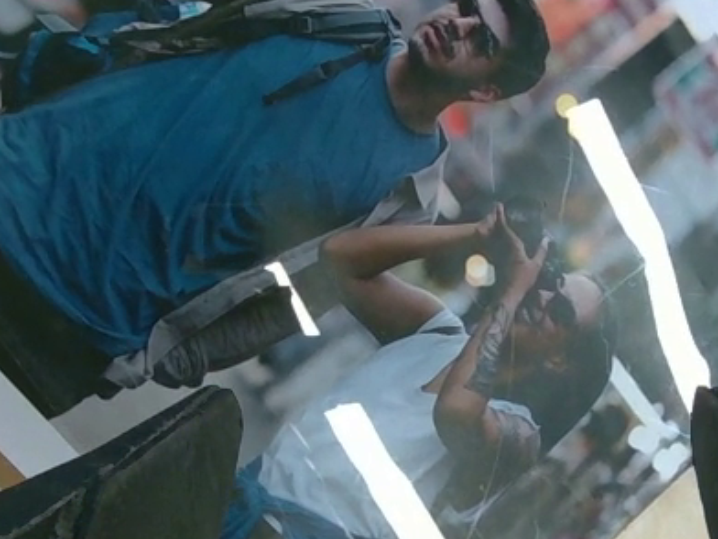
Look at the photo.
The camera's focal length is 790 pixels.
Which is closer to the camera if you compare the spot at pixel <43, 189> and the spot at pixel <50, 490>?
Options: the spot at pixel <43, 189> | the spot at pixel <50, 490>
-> the spot at pixel <50, 490>
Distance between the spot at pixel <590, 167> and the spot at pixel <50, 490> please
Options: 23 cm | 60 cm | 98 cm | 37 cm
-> 23 cm
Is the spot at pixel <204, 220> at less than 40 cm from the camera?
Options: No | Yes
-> Yes
